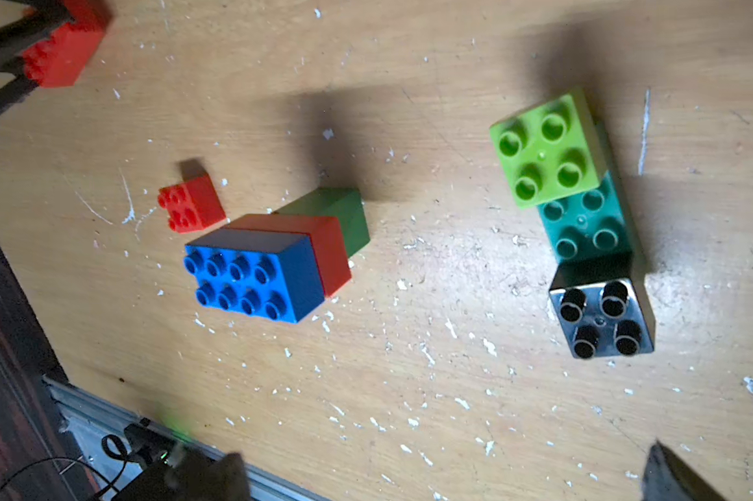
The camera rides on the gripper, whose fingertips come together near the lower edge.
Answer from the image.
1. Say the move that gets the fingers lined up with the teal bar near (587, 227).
right: 5.9cm / up: 0.9cm
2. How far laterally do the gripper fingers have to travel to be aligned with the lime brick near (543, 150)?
right: 3.6cm
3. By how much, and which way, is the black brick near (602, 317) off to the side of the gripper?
right: 6.2cm
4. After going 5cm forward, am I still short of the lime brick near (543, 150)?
yes
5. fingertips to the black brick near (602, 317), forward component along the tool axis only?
7.1cm
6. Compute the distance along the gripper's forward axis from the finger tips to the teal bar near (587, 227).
9.3cm
